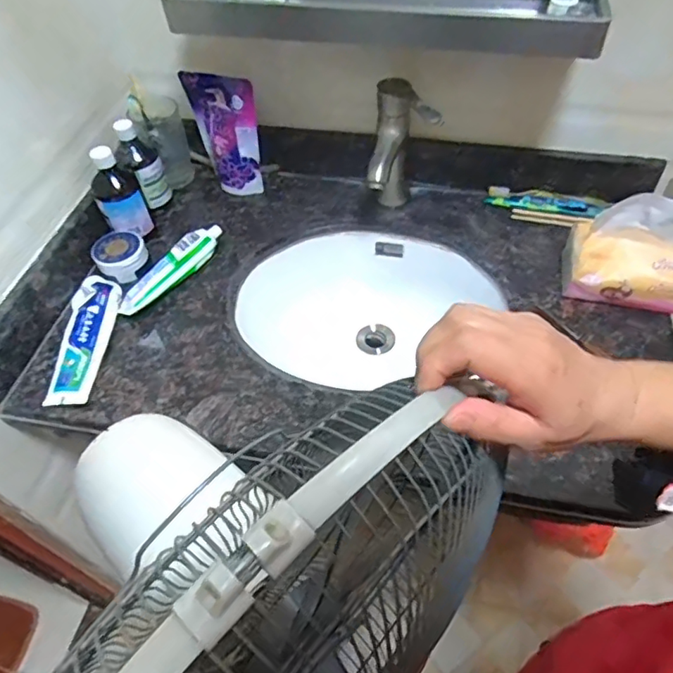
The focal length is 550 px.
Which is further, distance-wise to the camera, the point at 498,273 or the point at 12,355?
the point at 498,273

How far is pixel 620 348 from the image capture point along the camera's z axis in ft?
2.278

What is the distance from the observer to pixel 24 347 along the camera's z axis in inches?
27.83

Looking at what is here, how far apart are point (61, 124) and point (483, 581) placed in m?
1.336

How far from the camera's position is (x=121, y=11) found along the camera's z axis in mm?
800

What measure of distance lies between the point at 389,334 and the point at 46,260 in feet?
1.694

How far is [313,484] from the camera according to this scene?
0.232 m

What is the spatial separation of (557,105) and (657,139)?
0.175 metres

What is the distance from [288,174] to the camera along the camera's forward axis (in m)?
0.928

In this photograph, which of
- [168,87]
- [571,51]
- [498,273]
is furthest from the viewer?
[168,87]

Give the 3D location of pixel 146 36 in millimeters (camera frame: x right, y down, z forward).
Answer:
(-287, -454, 823)

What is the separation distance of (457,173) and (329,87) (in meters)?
0.248

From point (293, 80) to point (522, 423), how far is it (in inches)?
27.85

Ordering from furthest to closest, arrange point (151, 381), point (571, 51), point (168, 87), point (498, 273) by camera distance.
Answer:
point (168, 87)
point (498, 273)
point (151, 381)
point (571, 51)

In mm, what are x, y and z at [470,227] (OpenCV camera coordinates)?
(211, -171, 845)

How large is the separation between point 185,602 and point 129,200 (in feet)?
2.324

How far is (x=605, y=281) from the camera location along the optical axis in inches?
27.15

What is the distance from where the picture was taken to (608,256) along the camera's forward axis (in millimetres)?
685

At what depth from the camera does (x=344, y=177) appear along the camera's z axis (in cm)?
92.2

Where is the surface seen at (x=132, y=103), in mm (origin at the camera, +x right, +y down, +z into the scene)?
(-290, -333, 783)

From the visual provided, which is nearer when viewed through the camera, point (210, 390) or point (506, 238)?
point (210, 390)

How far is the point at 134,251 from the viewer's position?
2.606ft

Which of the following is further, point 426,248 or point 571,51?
point 426,248
